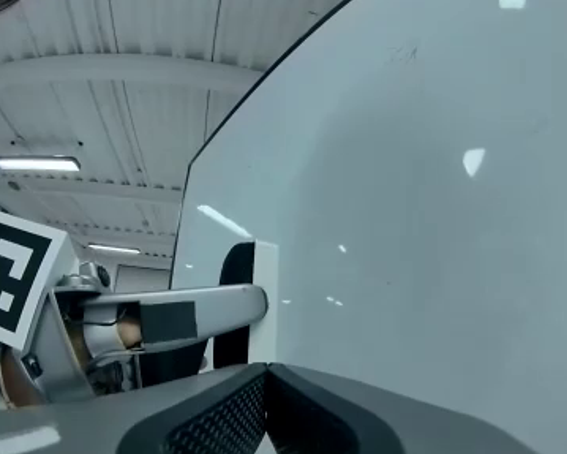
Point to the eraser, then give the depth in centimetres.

(x=240, y=263), 17.0cm

